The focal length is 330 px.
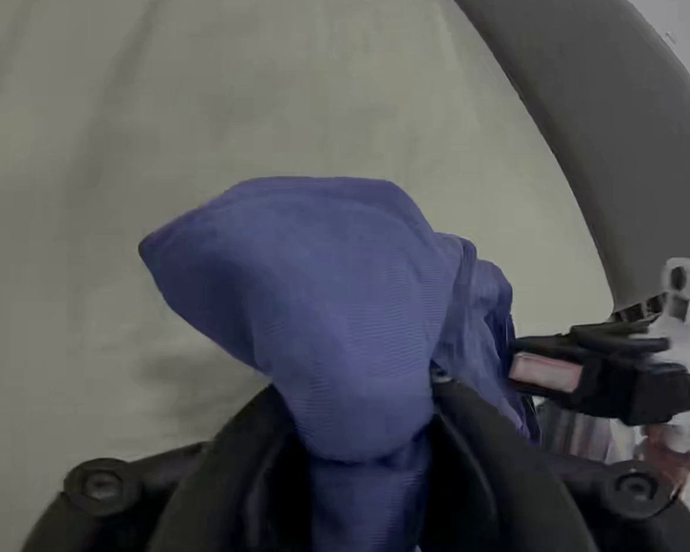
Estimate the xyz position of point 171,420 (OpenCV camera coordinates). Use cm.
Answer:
(-8.0, 7.1, 13.7)

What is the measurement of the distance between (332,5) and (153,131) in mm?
322

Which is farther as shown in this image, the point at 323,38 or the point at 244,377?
the point at 323,38

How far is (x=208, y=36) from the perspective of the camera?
0.195m

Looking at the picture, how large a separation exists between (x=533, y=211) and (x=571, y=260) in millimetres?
158

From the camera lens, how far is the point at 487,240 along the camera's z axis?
34.3 centimetres

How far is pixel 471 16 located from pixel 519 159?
2.729ft

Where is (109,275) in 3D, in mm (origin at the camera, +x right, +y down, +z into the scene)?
(-108, 5, 131)

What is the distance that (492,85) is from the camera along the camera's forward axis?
656 mm

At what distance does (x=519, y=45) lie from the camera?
794 millimetres

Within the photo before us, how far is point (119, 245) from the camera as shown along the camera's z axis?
136 mm

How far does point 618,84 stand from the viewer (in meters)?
0.594

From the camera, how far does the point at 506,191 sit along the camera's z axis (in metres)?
0.437

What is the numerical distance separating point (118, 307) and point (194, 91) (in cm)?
14.1

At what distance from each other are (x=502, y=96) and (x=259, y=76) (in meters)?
0.709

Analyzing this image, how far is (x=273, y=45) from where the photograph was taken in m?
0.236

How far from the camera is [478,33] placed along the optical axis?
0.889 m

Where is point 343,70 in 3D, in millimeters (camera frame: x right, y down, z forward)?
(-4, -201, 285)

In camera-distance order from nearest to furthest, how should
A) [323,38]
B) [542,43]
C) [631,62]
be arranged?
[323,38] → [631,62] → [542,43]

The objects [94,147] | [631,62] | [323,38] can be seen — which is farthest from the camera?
[631,62]

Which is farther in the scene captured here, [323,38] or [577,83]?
[577,83]

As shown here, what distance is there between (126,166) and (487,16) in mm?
1276

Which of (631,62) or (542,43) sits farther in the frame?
(542,43)
